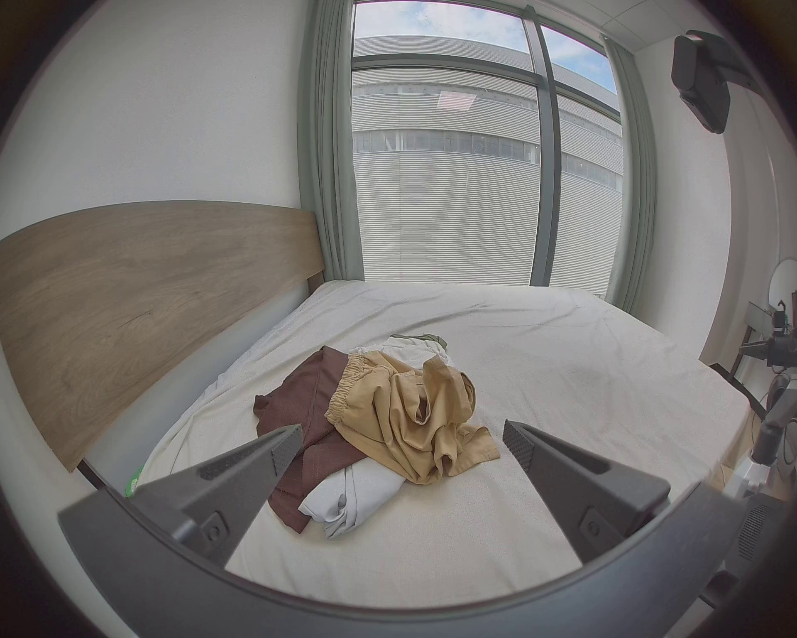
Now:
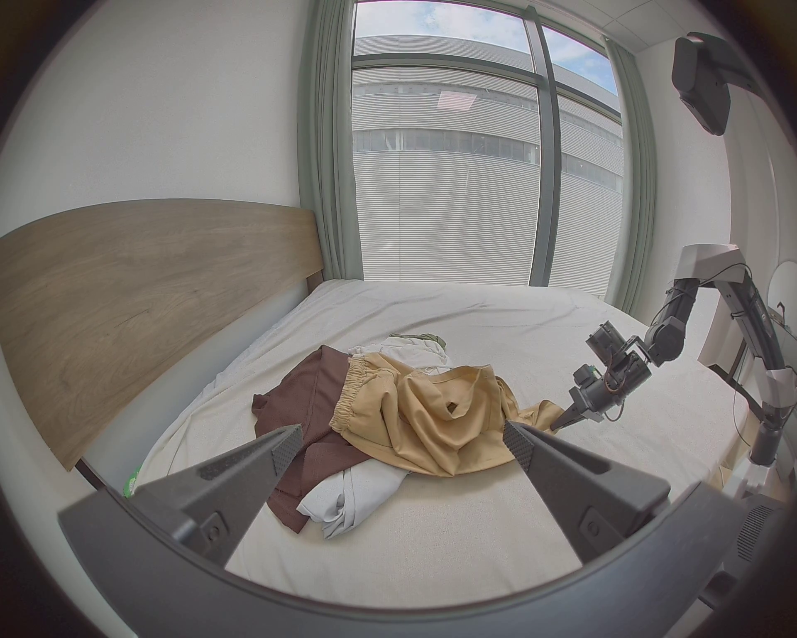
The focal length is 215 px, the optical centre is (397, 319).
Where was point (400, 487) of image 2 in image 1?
[402, 487]
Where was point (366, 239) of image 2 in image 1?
[367, 240]
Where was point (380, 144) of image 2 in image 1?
[380, 145]
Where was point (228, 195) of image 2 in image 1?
[229, 196]
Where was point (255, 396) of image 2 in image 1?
[257, 397]
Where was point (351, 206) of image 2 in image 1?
[352, 207]
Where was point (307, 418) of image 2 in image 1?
[308, 419]
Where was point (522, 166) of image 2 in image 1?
[523, 166]
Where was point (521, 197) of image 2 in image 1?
[521, 197]
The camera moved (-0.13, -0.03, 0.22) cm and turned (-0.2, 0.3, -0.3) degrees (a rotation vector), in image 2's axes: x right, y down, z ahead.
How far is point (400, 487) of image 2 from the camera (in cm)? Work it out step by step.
In image 1: (402, 487)
Lens distortion: too large to triangulate
Depth by eye ~ 28.2 cm
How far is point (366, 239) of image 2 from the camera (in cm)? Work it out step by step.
In image 1: (367, 240)
Lens distortion: small
Without the rotation = (367, 240) rotated by (0.2, -0.3, 0.3) degrees = (366, 239)
Disparity in x = 366 - 366 = 0 px, too small to triangulate
Depth by eye ~ 142.1 cm
